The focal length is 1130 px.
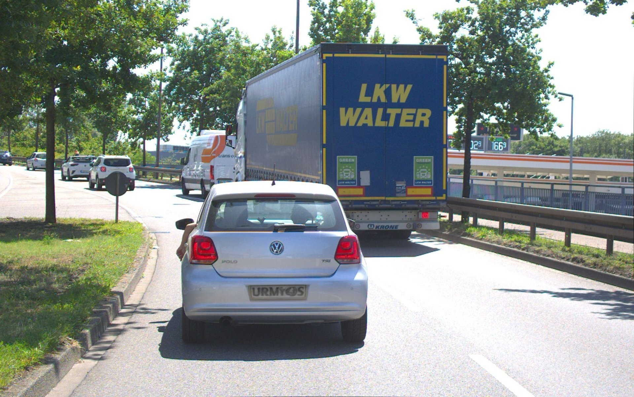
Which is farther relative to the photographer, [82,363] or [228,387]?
[82,363]

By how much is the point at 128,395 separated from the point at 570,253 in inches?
476

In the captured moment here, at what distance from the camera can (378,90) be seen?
2204 centimetres

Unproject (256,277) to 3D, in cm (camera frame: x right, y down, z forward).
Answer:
(-49, 69, 950)

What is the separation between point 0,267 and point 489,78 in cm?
1517

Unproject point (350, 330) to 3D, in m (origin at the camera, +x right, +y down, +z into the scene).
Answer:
(0.32, 1.20, 10.03)

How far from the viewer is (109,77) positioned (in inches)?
980

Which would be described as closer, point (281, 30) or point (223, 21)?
point (281, 30)

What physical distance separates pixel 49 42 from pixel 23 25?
2291mm

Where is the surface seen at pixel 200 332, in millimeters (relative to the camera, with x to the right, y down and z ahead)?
(-984, 1177, 9737)

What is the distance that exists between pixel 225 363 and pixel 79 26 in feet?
31.8

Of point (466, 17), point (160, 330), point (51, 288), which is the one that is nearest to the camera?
point (160, 330)

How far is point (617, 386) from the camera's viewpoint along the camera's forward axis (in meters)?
8.23

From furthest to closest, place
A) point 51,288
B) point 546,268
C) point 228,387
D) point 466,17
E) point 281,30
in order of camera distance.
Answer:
point 281,30 > point 466,17 > point 546,268 > point 51,288 > point 228,387

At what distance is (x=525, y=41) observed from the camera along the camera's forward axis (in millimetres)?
28049

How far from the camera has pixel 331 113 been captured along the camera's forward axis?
21992 mm

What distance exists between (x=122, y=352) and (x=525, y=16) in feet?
67.7

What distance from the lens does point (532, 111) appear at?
29373 mm

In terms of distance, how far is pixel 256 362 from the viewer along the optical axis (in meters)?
9.23

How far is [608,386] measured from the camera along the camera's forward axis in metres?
8.32

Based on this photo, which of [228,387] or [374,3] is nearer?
[228,387]

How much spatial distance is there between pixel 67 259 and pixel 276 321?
8.69 metres

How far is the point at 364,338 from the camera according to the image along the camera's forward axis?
32.4 feet
